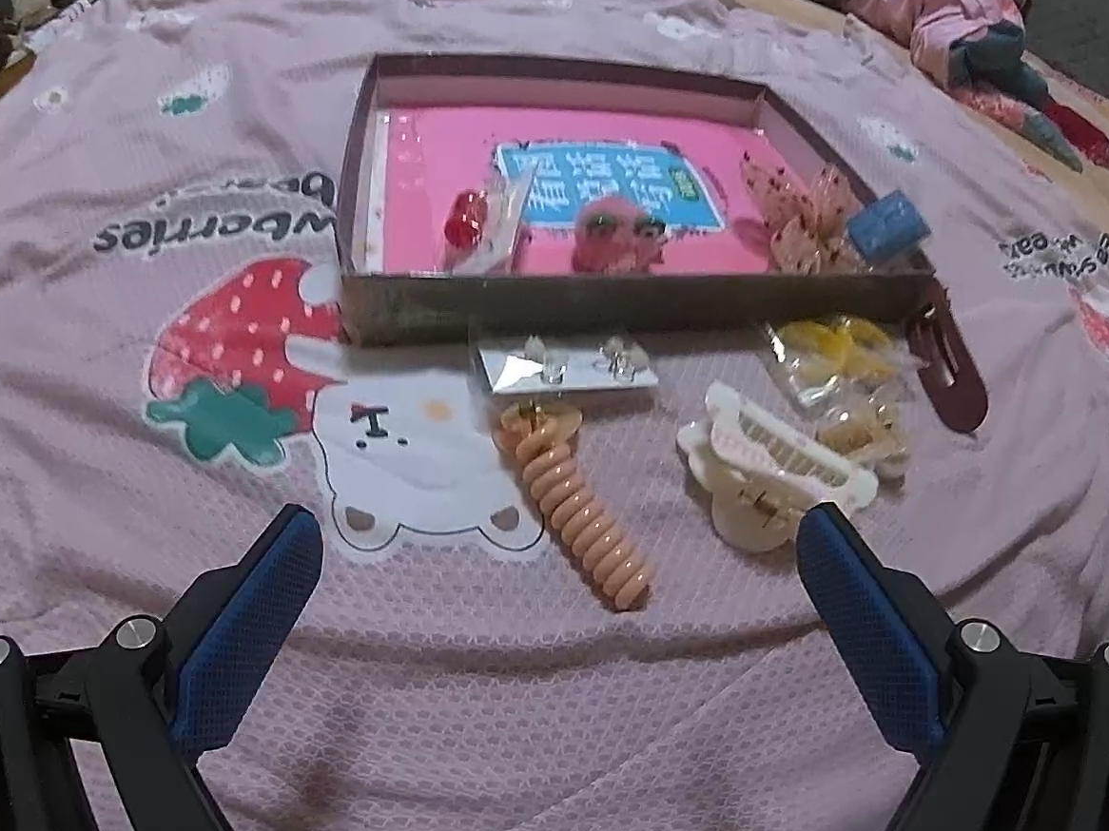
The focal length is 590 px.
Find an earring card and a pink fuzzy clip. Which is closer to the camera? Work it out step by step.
Earring card: pixel (566, 364), depth ≈ 22.1 cm
Pink fuzzy clip: pixel (612, 231), depth ≈ 26.0 cm
Comparison: 22.1 < 26.0
Answer: earring card
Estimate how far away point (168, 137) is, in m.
0.300
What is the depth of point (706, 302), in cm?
24.7
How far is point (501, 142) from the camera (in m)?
0.352
